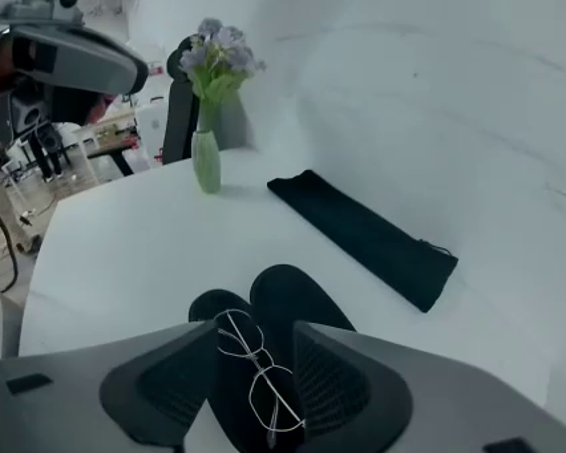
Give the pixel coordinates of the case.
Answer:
[283, 291]

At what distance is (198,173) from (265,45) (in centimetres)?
35.6

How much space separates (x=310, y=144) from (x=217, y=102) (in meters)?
0.213

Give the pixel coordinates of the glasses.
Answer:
(258, 377)

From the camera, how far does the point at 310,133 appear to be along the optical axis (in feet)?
1.357

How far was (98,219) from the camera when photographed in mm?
308

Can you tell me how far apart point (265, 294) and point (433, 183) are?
28.1 centimetres

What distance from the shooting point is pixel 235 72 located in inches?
10.55

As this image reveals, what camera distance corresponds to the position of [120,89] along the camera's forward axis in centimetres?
9.5

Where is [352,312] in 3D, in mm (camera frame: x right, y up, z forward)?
(85, -102, 225)

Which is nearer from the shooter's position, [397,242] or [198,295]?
[198,295]

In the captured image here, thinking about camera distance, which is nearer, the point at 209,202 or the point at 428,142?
the point at 428,142

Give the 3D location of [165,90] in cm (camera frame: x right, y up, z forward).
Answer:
(-81.6, 98.8, 113.6)

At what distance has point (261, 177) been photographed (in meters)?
0.465

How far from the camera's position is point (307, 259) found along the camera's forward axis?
0.284 metres

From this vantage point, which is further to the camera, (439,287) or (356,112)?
(356,112)

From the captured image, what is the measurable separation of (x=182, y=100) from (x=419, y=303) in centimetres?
91.5

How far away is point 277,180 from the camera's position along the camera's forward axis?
420 mm

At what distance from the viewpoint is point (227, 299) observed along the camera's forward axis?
208 mm
